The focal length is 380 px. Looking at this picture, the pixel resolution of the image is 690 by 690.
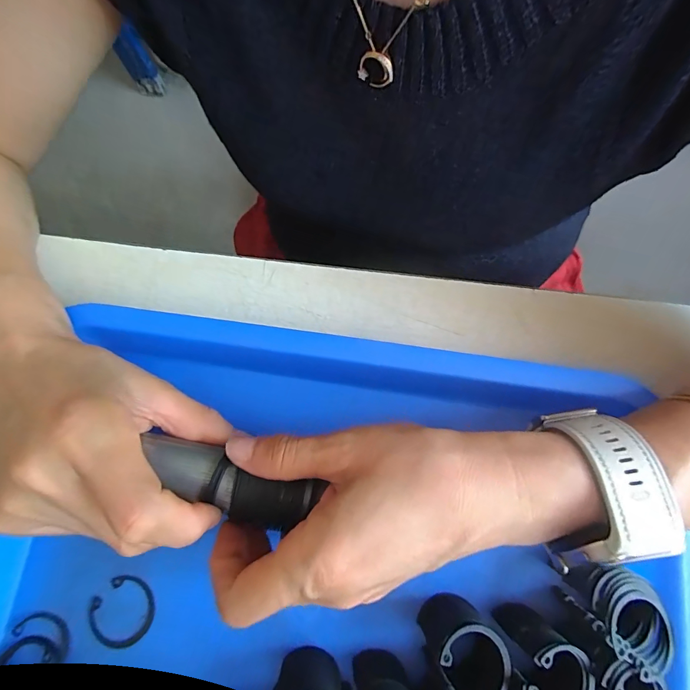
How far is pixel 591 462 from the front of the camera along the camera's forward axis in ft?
0.493

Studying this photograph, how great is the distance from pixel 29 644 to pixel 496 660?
24.7 centimetres

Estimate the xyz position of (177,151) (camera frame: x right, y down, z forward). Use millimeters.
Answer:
(-498, -575, 1133)

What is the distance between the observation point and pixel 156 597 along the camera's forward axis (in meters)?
0.219

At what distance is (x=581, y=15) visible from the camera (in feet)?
0.434

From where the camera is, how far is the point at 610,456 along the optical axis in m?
0.151

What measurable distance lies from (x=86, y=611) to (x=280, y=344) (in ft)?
0.608

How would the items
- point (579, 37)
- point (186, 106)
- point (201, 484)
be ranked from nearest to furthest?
point (579, 37) < point (201, 484) < point (186, 106)

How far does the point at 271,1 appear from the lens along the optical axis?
6.21 inches

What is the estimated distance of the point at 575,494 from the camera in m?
0.149

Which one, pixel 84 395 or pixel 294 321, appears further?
pixel 294 321

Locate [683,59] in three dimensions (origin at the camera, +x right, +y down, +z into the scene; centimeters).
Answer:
(12.0, -10.1, 13.5)

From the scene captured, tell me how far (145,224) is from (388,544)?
3.817 feet

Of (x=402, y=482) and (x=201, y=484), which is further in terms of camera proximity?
(x=201, y=484)

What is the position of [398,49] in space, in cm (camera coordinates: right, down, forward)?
(2.2, -12.0, 15.5)

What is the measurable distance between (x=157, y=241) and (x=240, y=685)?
1113 millimetres

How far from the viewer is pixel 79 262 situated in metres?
0.264

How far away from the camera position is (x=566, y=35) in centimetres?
13.8

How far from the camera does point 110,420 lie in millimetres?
150

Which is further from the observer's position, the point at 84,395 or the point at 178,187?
the point at 178,187

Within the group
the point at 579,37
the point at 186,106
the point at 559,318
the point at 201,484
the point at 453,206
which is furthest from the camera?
the point at 186,106

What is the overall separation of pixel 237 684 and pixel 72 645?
94mm
